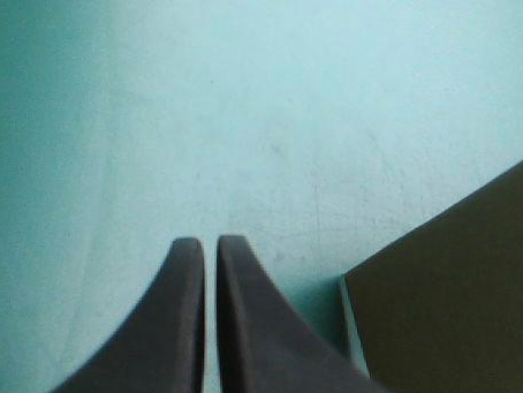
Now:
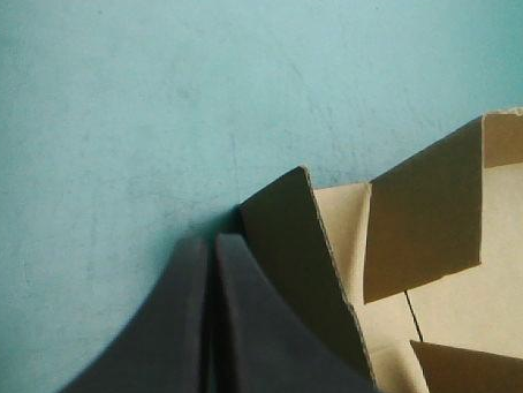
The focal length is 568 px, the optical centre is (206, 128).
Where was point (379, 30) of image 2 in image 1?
[448, 107]
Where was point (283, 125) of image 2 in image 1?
[360, 181]
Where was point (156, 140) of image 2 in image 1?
[252, 184]
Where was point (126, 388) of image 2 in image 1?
on the gripper
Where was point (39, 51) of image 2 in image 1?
[165, 108]
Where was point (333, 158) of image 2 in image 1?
[404, 213]
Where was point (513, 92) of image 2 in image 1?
out of view
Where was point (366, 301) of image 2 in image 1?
hidden
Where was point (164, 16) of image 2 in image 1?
[261, 86]
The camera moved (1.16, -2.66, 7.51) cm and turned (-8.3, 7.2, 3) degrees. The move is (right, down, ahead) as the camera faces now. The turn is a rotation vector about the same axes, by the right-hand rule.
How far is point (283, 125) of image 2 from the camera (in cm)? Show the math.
Same point in image 1: (360, 181)
Lens distortion: small
With the camera's turn undone = (360, 181) rotated by (8.3, -7.2, -3) degrees = (286, 92)
Disparity in y = 92 − 125 = -33 px
Pixels from centre = 92 − 128 = -36 px
Depth = (focal length × move down − pixels from centre × move ahead) ÷ disparity = (568 × (-2.66) − (-36) × 7.51) ÷ (-33) = (-1510.88 − (-270.36)) ÷ (-33) = -1240.52 ÷ (-33) = 37.6 cm
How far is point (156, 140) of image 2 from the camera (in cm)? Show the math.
Same point in image 1: (252, 184)
Lens distortion: small
With the camera's turn undone = (252, 184) rotated by (8.3, -7.2, -3) degrees = (181, 101)
Disparity in y = 101 − 140 = -39 px
Pixels from centre = 101 − 128 = -27 px
Depth = (focal length × move down − pixels from centre × move ahead) ÷ disparity = (568 × (-2.66) − (-27) × 7.51) ÷ (-39) = (-1510.88 − (-202.77)) ÷ (-39) = -1308.11 ÷ (-39) = 33.5 cm
